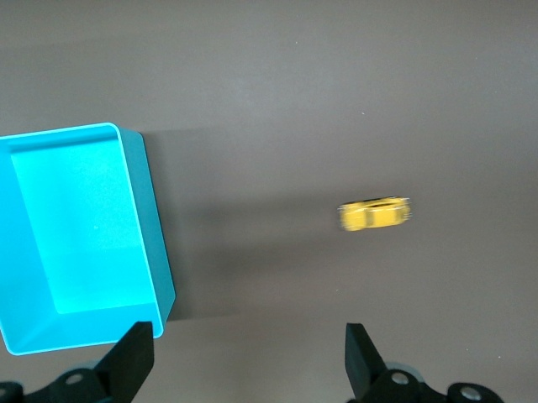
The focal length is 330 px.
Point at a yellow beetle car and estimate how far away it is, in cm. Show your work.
Pixel: (374, 213)
Edges: (340, 218), (410, 208)
Span in pixels = √((410 − 340)² + (218 − 208)²) = 71 px
Real span ≈ 11.5 cm
Distance = focal length × real span ÷ span in pixels = 330 × 11.5 ÷ 71 = 53.5 cm
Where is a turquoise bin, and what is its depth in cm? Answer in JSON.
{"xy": [85, 269], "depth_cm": 57.3}
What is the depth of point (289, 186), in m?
0.55
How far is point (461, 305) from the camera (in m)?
0.60
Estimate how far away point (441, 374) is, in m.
0.63
